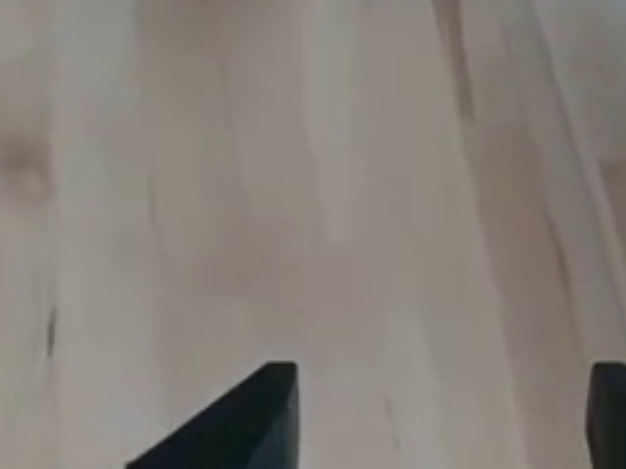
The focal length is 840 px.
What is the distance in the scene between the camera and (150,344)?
1.344 feet

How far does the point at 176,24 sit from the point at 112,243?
0.463 feet

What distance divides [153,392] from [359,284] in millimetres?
124

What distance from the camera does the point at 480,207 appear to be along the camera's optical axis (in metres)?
0.495

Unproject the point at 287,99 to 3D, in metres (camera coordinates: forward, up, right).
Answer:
(0.487, 0.078, -0.014)

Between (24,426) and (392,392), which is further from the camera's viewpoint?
(392,392)

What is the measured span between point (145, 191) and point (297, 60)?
0.127 meters

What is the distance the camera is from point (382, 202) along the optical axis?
1.566 ft

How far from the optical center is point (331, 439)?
415 mm

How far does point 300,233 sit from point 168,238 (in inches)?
2.78

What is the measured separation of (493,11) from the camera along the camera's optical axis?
0.559 m

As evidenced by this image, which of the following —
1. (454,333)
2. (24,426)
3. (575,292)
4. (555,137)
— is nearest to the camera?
(24,426)

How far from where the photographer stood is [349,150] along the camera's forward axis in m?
0.485

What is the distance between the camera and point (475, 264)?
0.478 metres

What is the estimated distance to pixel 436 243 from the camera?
0.476m

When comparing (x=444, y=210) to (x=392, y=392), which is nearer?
(x=392, y=392)

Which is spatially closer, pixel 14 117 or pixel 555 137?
pixel 14 117

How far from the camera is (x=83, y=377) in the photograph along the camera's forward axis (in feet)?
1.296

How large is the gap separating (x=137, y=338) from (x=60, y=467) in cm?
6.9

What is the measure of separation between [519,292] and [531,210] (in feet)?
0.184

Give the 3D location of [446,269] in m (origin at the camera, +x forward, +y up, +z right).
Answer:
(0.472, -0.020, 0.077)

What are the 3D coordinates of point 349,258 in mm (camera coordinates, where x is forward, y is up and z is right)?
(458, -14, 20)

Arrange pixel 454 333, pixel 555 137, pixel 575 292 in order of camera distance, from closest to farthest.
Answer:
pixel 454 333, pixel 575 292, pixel 555 137
